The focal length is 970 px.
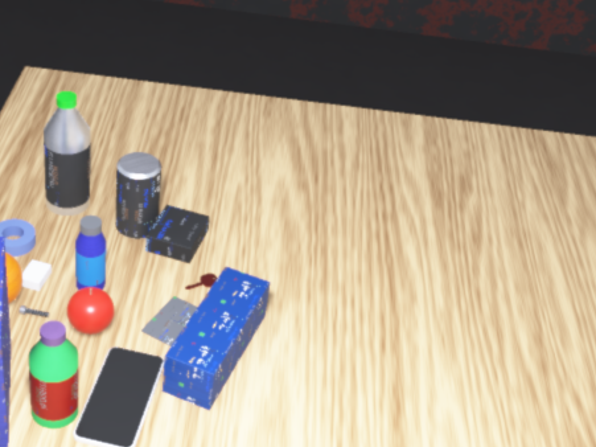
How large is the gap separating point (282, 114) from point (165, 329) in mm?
606

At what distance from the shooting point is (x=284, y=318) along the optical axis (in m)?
1.38

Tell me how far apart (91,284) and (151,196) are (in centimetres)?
16.3

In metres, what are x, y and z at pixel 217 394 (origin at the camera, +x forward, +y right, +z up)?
(1.237, -0.103, -0.218)

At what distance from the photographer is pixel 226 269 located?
1336mm

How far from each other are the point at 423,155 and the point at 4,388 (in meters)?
0.93

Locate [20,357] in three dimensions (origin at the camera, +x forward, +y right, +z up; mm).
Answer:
(1247, -363, -176)

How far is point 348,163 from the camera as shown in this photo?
1698 millimetres

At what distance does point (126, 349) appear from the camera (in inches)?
50.15

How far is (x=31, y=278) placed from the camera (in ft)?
4.40

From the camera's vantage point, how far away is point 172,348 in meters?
1.21

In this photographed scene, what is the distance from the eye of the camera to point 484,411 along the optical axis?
4.241 feet

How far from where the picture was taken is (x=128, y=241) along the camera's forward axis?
4.780 feet

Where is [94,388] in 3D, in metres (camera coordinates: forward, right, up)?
(1.215, -0.258, -0.209)

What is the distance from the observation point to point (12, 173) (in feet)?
5.08

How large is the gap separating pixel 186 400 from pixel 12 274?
29.2 centimetres
